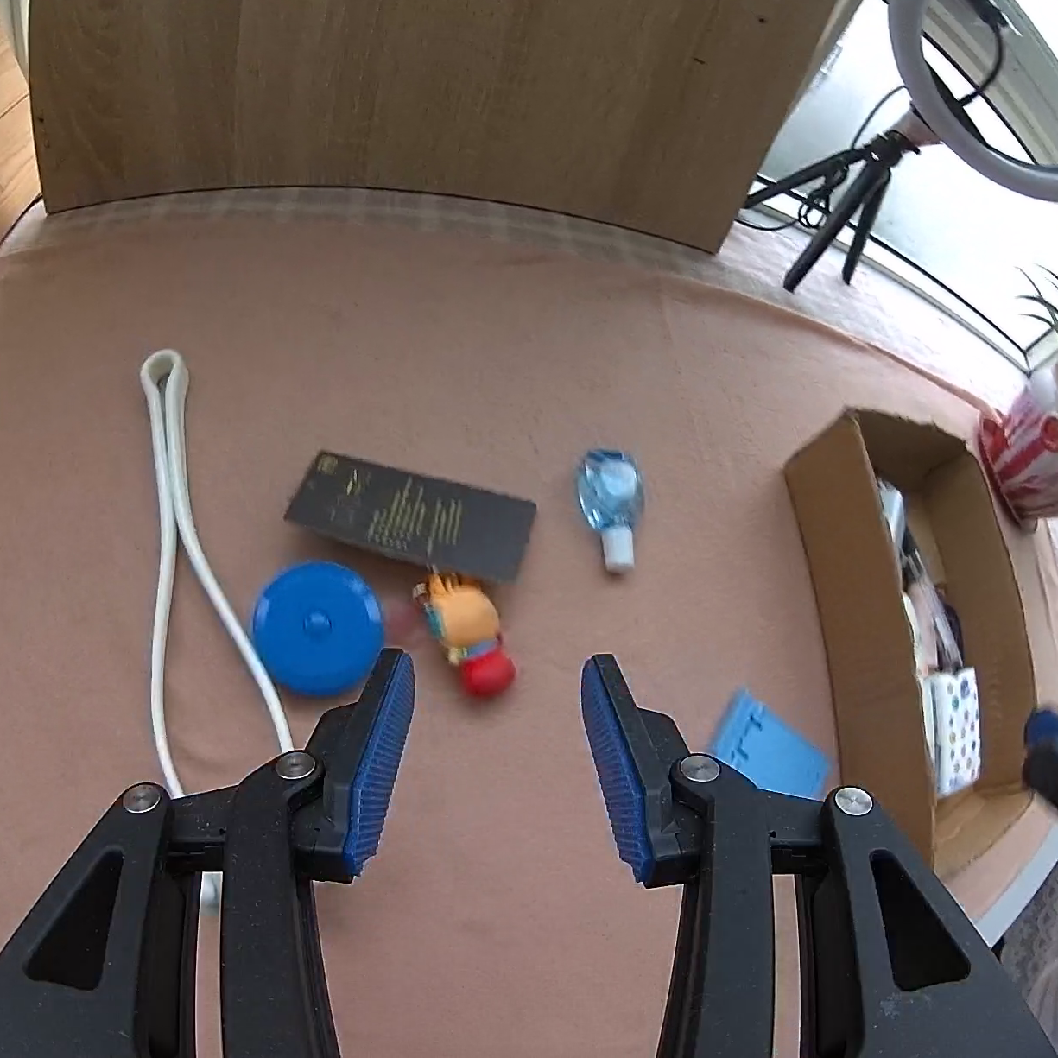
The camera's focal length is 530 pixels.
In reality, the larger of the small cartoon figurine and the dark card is the dark card.
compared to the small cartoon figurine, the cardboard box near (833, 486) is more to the right in this shot.
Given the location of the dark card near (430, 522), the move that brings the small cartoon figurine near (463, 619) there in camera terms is 2 cm left, 4 cm up and 2 cm forward.
